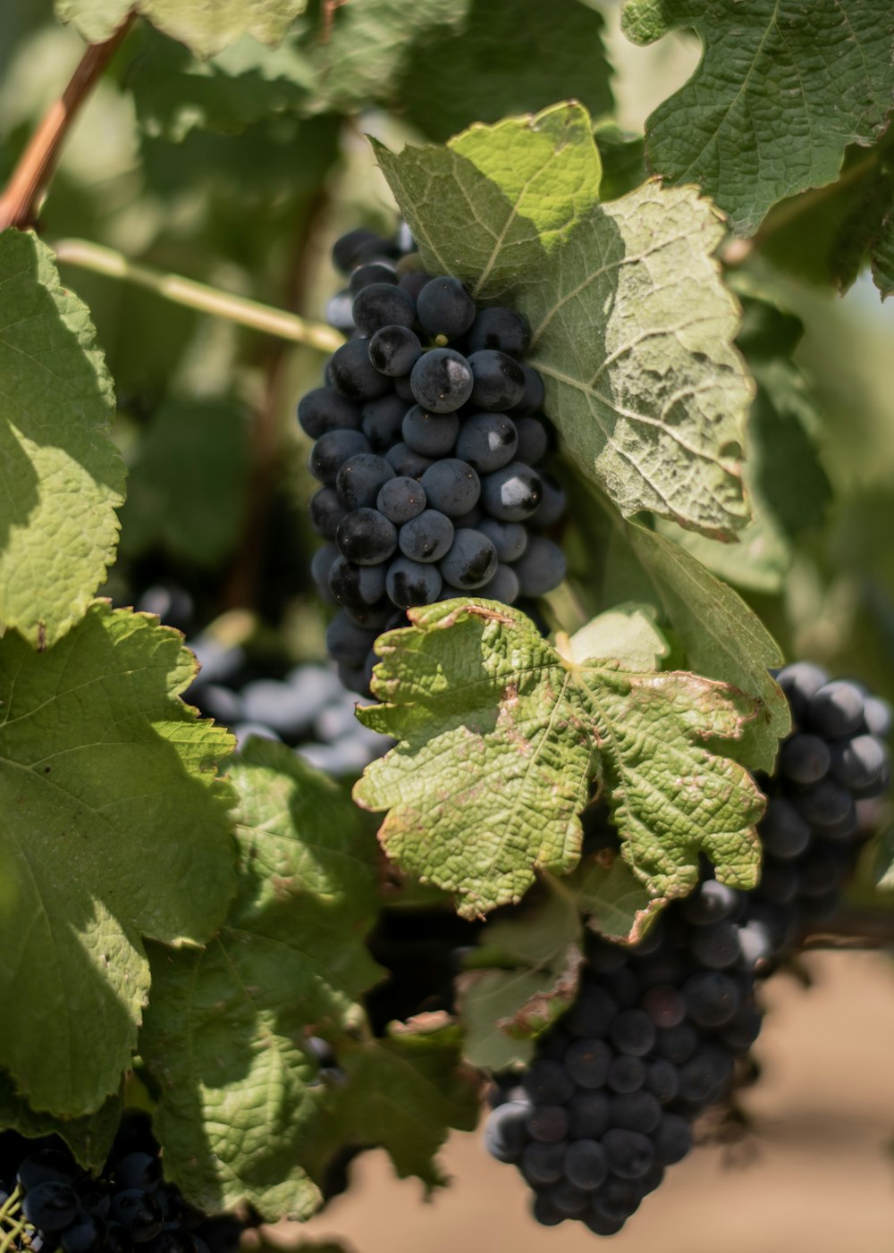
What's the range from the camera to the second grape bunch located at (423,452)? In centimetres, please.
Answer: 38.7 centimeters.
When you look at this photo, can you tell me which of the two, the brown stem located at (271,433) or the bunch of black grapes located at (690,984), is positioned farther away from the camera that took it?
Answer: The brown stem.
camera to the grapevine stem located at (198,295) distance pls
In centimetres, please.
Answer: 47.7 centimeters.
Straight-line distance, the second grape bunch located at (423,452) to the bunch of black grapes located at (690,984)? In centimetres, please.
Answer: 14.8 centimeters.
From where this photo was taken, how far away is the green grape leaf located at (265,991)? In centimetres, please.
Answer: 41.4 centimeters.
